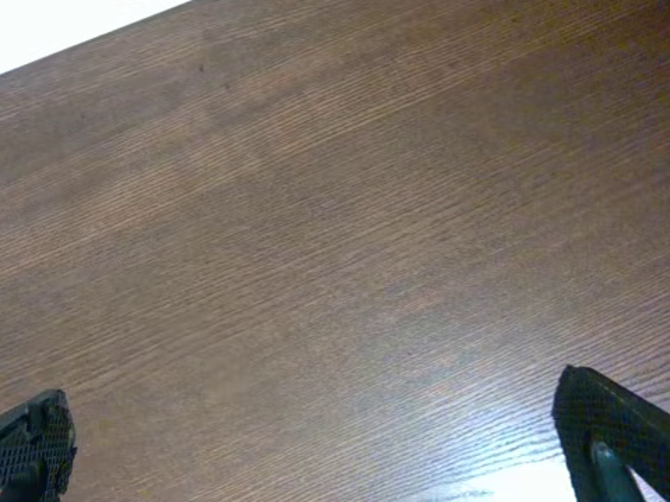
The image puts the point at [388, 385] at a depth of 32 centimeters.
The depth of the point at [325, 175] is 34 centimeters.
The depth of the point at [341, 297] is 33 centimeters.
